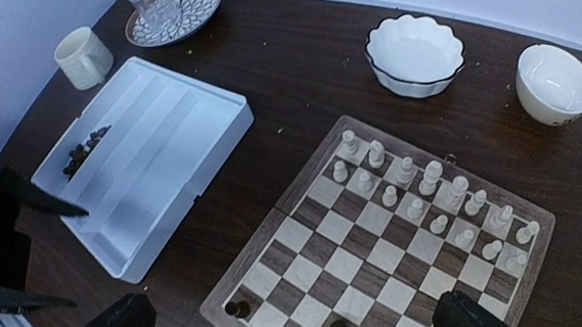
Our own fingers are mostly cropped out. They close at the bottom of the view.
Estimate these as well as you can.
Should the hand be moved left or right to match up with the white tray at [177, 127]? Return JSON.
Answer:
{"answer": "left"}
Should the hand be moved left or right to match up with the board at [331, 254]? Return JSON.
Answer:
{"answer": "right"}
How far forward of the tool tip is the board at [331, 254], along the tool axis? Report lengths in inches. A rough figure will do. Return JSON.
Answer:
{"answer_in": 8}
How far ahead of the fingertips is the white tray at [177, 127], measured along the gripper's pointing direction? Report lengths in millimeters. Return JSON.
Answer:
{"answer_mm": 391}
